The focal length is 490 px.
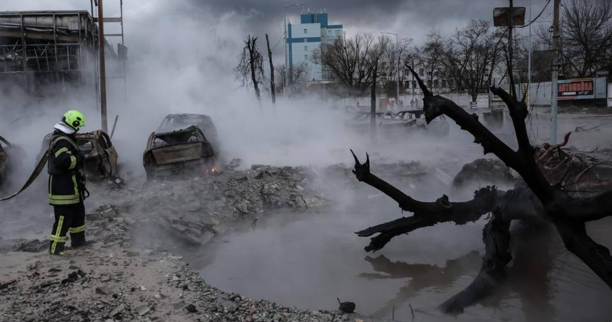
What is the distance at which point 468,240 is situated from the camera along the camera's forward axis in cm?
783

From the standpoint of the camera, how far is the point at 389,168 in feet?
44.0

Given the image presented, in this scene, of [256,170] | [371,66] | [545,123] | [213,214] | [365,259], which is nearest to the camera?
[365,259]

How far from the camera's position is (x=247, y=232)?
28.0ft

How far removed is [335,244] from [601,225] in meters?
4.12

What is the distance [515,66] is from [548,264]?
33.1 m

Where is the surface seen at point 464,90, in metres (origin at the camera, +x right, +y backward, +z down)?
(14.85, -47.41, -6.65)

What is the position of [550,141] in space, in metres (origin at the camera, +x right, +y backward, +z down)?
(6.18, -12.95, -0.48)

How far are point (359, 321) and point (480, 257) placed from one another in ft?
11.2

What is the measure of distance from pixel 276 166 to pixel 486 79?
126 ft

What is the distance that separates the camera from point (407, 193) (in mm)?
11221

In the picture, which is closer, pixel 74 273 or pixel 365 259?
pixel 74 273

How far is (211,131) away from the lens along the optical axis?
49.9ft

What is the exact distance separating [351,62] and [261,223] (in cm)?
4261

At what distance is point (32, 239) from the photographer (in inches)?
291

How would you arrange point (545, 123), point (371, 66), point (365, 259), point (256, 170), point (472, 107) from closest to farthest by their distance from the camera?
1. point (365, 259)
2. point (256, 170)
3. point (545, 123)
4. point (472, 107)
5. point (371, 66)

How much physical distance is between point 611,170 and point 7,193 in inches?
507

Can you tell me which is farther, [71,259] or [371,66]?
[371,66]

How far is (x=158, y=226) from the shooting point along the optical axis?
7831mm

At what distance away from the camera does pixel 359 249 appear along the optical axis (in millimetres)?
7477

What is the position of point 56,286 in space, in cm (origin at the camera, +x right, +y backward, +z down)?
(-263, -495, 132)

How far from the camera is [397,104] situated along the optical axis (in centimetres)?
4529
